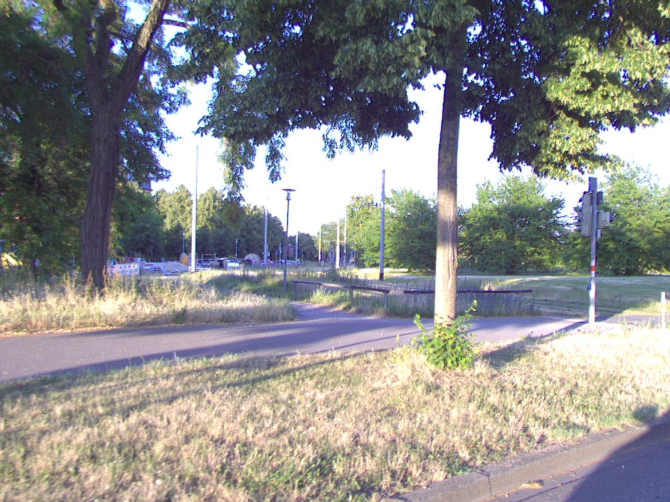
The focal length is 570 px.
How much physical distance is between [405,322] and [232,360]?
6.57m

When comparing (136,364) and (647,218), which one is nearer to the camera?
(136,364)

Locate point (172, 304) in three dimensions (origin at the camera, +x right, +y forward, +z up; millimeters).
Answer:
(-3665, 12701, -1167)

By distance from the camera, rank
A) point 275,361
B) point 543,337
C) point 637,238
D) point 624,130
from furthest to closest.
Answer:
point 637,238, point 543,337, point 624,130, point 275,361

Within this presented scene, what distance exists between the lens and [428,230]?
5567cm

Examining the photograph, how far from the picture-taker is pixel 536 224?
52.2 m

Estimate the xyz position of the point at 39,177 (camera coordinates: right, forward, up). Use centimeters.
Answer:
(-1085, 2070, 257)

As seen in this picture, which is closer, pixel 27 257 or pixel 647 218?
pixel 27 257

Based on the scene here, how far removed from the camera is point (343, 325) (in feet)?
40.7

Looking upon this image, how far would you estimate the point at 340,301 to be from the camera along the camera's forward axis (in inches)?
687

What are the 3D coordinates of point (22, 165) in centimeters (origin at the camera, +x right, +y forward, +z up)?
(-969, 1749, 256)

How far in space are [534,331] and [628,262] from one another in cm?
4132

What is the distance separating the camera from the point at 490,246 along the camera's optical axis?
52574mm

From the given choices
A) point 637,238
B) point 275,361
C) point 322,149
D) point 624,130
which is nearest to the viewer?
point 275,361

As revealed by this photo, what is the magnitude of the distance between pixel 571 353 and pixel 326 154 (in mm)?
6197

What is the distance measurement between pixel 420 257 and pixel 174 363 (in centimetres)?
4853

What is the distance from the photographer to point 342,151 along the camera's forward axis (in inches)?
491

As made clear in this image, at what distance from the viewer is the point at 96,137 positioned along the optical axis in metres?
13.9

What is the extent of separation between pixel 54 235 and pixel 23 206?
3038mm

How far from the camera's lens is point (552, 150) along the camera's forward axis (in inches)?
302

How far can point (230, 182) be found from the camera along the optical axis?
47.1ft

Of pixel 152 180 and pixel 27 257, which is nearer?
pixel 27 257

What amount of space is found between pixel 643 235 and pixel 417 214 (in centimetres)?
1875
